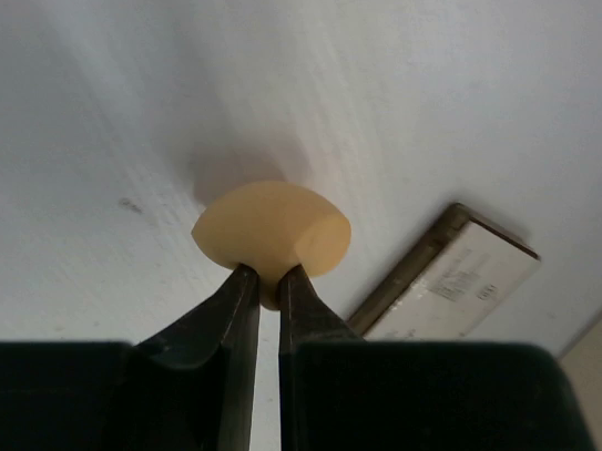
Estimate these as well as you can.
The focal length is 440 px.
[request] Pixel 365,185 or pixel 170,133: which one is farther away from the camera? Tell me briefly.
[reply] It would be pixel 365,185.
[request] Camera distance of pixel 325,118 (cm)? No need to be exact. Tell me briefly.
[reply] That's 15 centimeters.
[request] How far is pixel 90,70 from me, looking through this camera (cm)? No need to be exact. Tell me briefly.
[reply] Looks like 13 centimeters.
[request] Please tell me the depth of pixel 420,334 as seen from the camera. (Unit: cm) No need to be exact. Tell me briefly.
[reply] Somewhere near 21 centimeters.
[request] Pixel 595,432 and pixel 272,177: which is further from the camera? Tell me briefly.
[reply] Pixel 272,177 is further away.
